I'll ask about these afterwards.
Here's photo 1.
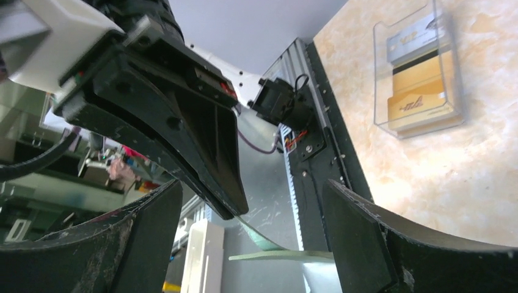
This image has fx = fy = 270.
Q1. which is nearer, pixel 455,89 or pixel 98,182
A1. Pixel 455,89.

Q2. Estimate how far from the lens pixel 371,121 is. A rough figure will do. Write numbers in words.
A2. Forty-six centimetres.

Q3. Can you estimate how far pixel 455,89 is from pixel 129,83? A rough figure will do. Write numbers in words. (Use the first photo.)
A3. Forty centimetres.

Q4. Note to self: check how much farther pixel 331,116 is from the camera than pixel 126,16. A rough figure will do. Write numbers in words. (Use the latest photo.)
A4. Forty centimetres.

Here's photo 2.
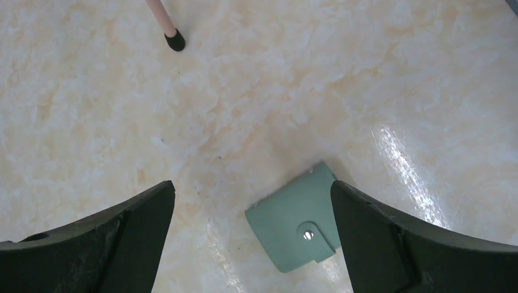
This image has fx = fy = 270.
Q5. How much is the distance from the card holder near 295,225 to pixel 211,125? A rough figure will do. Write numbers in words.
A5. Fifteen centimetres.

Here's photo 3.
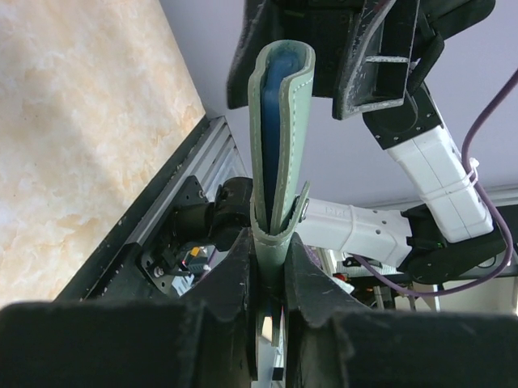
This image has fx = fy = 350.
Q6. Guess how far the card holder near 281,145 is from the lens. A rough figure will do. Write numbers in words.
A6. Ten centimetres.

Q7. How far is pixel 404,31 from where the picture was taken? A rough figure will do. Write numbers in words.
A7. Nineteen centimetres.

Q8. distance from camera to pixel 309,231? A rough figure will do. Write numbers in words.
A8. Forty-six centimetres.

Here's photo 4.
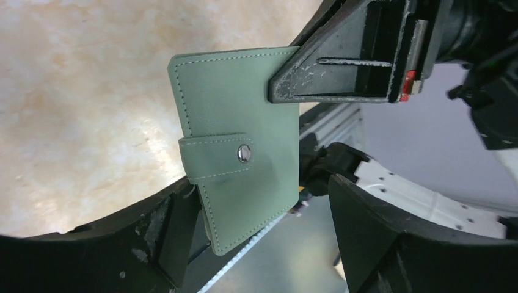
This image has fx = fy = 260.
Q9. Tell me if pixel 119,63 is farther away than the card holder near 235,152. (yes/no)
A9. Yes.

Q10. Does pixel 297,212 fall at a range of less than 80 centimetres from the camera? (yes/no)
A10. Yes.

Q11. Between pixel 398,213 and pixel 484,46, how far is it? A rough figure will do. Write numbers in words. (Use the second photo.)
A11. Twenty-four centimetres.

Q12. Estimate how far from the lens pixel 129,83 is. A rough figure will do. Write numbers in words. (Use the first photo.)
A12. Thirteen centimetres.

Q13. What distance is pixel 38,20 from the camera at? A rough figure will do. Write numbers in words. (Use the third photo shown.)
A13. Thirty-six centimetres.

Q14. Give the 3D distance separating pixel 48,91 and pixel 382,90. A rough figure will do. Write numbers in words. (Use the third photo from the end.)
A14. Forty-seven centimetres.

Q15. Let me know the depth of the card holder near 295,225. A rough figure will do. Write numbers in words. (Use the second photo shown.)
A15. Twenty-seven centimetres.

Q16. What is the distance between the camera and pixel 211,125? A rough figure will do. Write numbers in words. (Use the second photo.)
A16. Thirty-two centimetres.

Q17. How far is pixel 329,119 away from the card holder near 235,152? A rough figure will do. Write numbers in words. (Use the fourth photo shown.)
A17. Fifty-two centimetres.

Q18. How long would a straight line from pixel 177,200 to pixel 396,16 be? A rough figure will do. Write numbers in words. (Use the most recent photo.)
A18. Sixteen centimetres.

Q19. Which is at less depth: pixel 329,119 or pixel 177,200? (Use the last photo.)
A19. Pixel 177,200.

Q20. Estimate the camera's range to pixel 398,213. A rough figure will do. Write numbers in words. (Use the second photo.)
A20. Ten centimetres.

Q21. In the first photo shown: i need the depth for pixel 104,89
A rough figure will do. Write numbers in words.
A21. Thirteen centimetres.

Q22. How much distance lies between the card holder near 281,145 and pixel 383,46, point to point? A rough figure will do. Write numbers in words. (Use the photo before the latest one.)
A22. Thirteen centimetres.

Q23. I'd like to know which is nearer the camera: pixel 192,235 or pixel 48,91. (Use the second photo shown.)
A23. Pixel 192,235.

